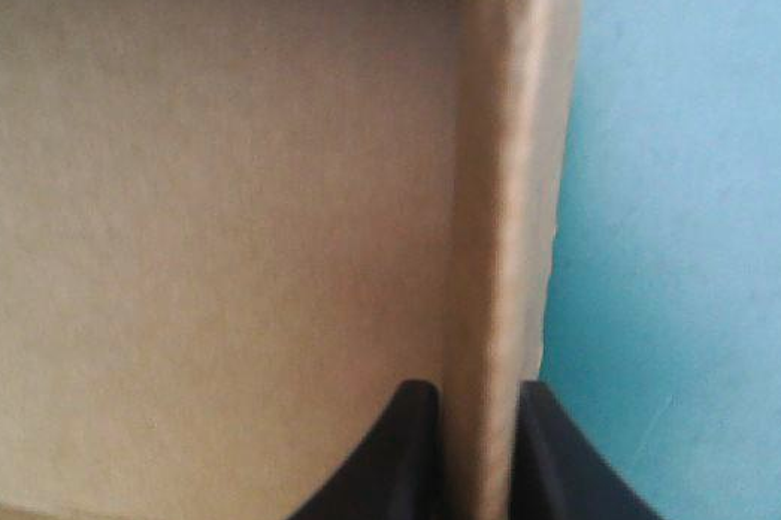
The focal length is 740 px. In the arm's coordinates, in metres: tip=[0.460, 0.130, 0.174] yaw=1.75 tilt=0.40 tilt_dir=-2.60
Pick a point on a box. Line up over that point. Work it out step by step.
Box: pixel (277, 133)
Where the gripper would land: (514, 356)
Error right in the picture ≈ -0.061 m
Error up in the picture ≈ 0.059 m
Picture right, in the arm's axes = (cos(yaw), sin(yaw)) = (cos(1.75), sin(1.75)) = (-0.178, 0.984)
Picture up, in the arm's axes = (-sin(yaw), cos(yaw)) = (-0.984, -0.178)
Move = error right · picture right + error up · picture up = -0.061 · (-0.178, 0.984) + 0.059 · (-0.984, -0.178) = (-0.047, -0.071) m
Target = tip + move = (0.460, 0.130) + (-0.047, -0.071) = (0.413, 0.059) m
Length of the move = √((-0.047)² + (-0.071)²) = 0.085 m
Lined up to begin with (within 0.02 m)? 0.085 ≥ 0.02, so no
